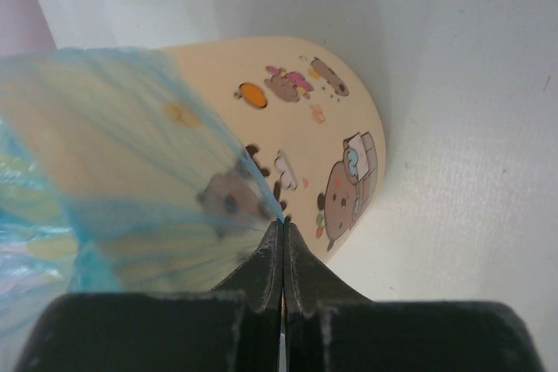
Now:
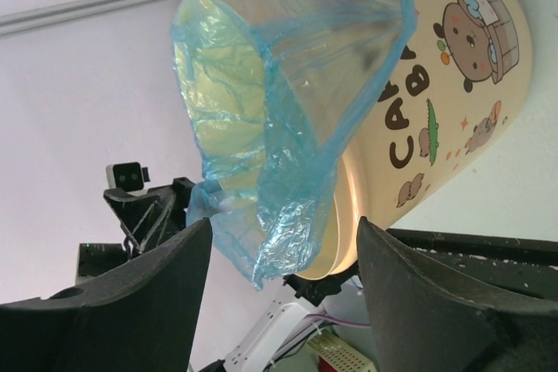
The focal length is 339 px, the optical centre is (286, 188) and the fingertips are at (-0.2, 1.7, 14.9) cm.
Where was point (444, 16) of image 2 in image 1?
[329, 181]
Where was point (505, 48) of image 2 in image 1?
[365, 197]
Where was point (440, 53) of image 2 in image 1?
[316, 229]
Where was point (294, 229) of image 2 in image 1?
out of view
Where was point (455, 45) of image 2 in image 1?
[330, 213]
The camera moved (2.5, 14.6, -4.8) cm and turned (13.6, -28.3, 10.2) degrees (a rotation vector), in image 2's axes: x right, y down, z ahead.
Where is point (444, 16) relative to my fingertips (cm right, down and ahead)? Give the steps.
Same point in image 1: (329, 181)
Lens distortion: small
Without the rotation = (329, 181) rotated by (-13.6, 28.3, -10.2) degrees = (537, 244)
Shift in y = 244 - 16 = 228 px
Pixels from centre = 244 - 188 = 56 px
Depth = (focal length * move down - pixels from centre * move ahead) / shift = (339 * 14.6 - 56 * (-4.8)) / 228 = (4949.4 - (-268.8)) / 228 = 5218.2 / 228 = 22.9 cm
Right of the camera: about 10.8 cm
Down from the camera: about -11.8 cm
From the fingertips = (right, down, depth) - fingertips = (10.8, -11.8, 22.9) - (-0.2, 1.7, 14.9) = (11.0, -13.5, 8.0) cm
Between the fingers? no
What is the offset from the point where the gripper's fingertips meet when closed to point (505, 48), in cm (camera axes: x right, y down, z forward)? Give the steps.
Same point in image 1: (365, 197)
Lens distortion: small
Without the rotation = (365, 197) rotated by (-13.6, 28.3, -10.2) degrees = (602, 259)
Shift in y = 259 - 48 = 211 px
Pixels from centre = 259 - 188 = 71 px
Depth = (focal length * move down - pixels from centre * move ahead) / shift = (339 * 14.6 - 71 * (-4.8)) / 211 = (4949.4 - (-340.8)) / 211 = 5290.2 / 211 = 25.1 cm
Right of the camera: about 16.4 cm
Down from the camera: about -10.5 cm
From the fingertips = (right, down, depth) - fingertips = (16.4, -10.5, 25.1) - (-0.2, 1.7, 14.9) = (16.6, -12.2, 10.2) cm
Between the fingers? no
